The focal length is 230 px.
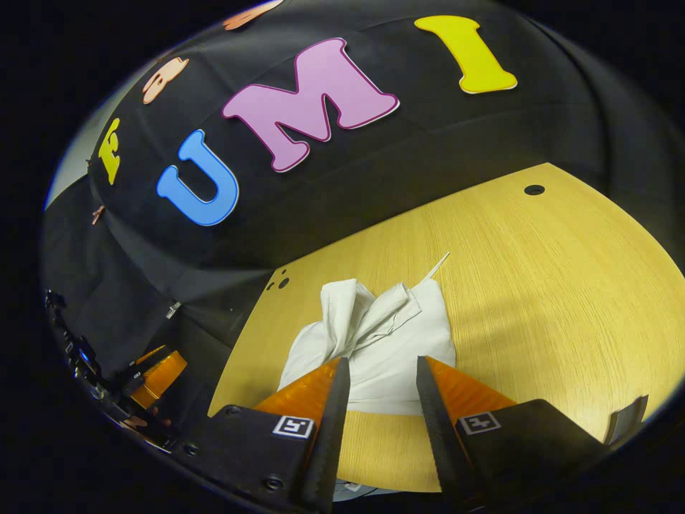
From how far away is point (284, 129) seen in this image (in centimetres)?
48.3

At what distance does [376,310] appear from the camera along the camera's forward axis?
35.7cm

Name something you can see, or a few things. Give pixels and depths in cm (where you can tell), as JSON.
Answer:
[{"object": "table", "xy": [558, 285], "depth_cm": 22.4}, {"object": "trousers", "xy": [379, 335], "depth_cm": 34.7}, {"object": "thin pale cord", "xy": [437, 265]}]

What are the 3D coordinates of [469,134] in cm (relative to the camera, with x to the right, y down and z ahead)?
(31.8, -37.2, 45.0)

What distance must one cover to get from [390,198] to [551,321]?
1.857ft

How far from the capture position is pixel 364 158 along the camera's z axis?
1.823 feet

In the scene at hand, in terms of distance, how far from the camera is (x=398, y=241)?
0.616m

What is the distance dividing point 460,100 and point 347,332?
0.628 meters

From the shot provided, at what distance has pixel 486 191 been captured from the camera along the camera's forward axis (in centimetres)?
53.2

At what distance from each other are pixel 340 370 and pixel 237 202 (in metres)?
0.705

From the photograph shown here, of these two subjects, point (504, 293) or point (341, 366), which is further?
point (504, 293)

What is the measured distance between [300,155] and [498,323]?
60.6 centimetres

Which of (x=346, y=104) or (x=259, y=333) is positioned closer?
(x=346, y=104)

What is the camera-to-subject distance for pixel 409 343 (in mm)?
307

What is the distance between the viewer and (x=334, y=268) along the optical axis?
2.411 feet

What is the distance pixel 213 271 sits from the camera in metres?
0.932

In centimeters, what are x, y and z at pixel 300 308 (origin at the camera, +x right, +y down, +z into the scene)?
(-13.3, 17.5, 67.6)

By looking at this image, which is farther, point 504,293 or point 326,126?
point 326,126
